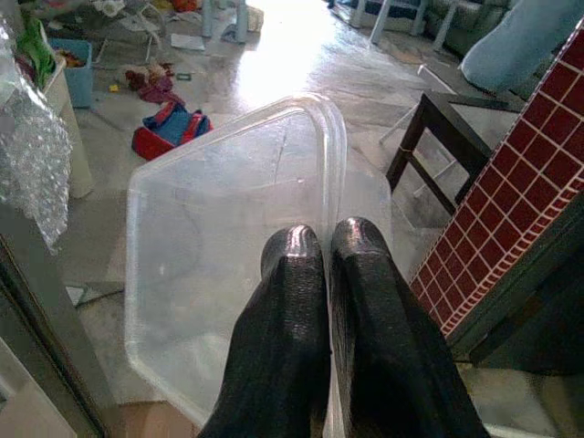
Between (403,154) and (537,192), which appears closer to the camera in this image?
(537,192)

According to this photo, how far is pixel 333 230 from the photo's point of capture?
9.4 centimetres

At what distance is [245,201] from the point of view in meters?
0.155

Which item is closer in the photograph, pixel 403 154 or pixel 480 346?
pixel 480 346

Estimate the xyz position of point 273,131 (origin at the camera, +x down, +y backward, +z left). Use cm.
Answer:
(-2.8, -12.8, 0.7)

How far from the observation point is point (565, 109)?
0.540 m

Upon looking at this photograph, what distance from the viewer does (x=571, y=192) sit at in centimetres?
53.5

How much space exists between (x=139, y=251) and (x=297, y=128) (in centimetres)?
10.9

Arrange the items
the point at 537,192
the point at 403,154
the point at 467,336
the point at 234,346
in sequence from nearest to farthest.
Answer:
the point at 234,346 < the point at 537,192 < the point at 467,336 < the point at 403,154

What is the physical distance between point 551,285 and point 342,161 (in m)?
0.761

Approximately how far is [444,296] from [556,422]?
0.404 metres

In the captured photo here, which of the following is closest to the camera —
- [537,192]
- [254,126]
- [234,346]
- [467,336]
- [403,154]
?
[234,346]

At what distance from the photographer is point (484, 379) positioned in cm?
88.9

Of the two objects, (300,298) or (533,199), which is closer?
(300,298)

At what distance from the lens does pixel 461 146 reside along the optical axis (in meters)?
0.948

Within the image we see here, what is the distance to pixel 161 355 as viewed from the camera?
17.5 cm

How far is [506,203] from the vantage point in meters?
0.638

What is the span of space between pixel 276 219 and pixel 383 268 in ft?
0.255

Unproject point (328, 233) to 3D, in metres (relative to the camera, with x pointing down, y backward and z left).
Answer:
(0.005, -0.095, -0.009)

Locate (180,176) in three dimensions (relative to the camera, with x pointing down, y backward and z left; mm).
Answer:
(-17, -166, 50)

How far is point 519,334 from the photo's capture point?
79.3 cm

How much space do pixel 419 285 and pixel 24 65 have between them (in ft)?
3.178

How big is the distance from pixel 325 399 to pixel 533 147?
2.171 feet
